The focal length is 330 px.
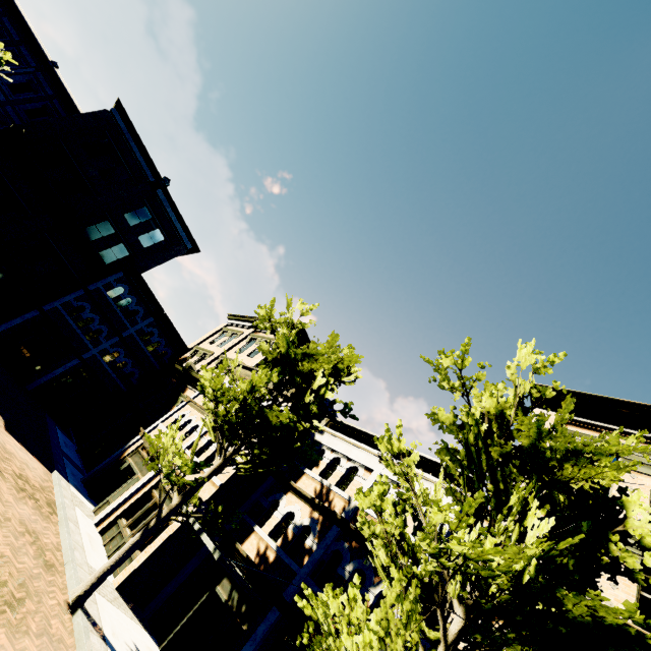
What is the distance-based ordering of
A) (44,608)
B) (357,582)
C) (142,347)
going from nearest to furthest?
(357,582)
(44,608)
(142,347)

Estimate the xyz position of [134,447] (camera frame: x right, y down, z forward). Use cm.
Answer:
(-1015, 647, 1733)

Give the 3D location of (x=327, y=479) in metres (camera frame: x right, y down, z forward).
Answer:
(0.06, 6.37, 13.45)

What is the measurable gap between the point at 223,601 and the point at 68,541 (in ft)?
17.0

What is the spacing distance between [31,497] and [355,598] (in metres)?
11.0

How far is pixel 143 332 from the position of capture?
84.7 ft

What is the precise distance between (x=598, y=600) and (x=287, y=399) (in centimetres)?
848

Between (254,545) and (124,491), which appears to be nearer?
(254,545)

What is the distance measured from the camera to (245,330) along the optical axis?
28.3 meters

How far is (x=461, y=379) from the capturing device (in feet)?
26.7

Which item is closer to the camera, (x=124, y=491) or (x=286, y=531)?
(x=286, y=531)

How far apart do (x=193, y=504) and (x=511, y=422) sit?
1049cm

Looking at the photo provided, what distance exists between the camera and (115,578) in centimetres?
1081

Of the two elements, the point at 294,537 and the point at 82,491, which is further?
the point at 82,491

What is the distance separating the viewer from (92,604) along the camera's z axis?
8.55 m

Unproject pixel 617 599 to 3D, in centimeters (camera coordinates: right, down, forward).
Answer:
(712, 668, 793)

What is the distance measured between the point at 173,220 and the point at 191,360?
11.7 meters

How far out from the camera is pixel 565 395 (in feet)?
42.0

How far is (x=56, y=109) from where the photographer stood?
2466cm

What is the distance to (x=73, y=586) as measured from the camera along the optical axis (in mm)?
8477

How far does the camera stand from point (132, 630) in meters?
9.52

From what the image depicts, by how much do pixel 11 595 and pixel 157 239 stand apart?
24849 mm

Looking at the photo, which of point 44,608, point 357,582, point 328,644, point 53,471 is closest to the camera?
point 357,582
